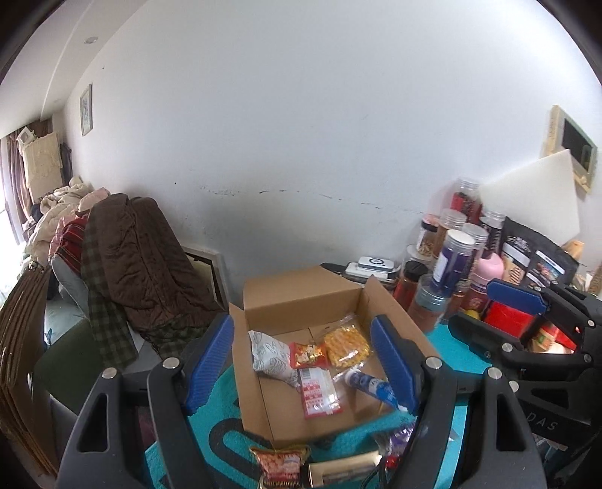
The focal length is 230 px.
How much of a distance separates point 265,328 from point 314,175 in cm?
40.3

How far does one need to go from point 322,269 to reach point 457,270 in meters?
0.363

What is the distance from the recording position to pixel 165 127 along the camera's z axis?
0.701m

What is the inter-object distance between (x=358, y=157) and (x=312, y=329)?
0.414 m

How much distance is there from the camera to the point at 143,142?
0.785m

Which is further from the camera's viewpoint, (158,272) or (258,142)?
(158,272)

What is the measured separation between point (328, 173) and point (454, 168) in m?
0.324

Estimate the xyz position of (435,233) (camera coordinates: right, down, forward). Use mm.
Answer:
(316, -50, 474)

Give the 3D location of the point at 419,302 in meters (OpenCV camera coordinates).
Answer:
(0.238, 0.096, 0.412)

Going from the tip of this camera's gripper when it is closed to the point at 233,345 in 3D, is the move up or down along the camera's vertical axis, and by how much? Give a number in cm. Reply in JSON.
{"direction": "down", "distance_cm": 9.0}

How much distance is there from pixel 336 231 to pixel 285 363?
1.351 feet

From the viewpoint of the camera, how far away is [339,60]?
404 mm

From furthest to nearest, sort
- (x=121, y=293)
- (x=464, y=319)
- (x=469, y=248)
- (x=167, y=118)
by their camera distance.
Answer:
(x=167, y=118) > (x=121, y=293) > (x=469, y=248) > (x=464, y=319)

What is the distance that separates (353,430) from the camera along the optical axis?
0.273 m

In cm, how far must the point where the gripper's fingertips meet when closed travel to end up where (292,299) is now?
28.6

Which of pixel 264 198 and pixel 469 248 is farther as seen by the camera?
pixel 264 198

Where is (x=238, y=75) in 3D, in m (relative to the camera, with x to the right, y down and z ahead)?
(-0.180, -0.526, 0.509)

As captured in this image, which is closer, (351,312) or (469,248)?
(469,248)

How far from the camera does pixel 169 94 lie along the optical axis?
0.619 meters

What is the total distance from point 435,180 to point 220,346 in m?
0.560

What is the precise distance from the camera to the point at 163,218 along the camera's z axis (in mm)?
716

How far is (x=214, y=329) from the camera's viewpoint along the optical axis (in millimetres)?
98

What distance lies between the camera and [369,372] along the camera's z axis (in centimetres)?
36.3

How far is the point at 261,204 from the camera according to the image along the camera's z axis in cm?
70.3

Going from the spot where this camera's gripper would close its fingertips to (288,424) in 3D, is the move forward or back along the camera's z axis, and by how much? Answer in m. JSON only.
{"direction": "forward", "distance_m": 0.154}

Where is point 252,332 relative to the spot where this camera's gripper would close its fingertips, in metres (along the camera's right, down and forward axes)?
(-0.082, 0.099, 0.243)

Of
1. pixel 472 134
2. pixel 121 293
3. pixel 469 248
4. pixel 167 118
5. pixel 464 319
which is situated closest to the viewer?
pixel 464 319
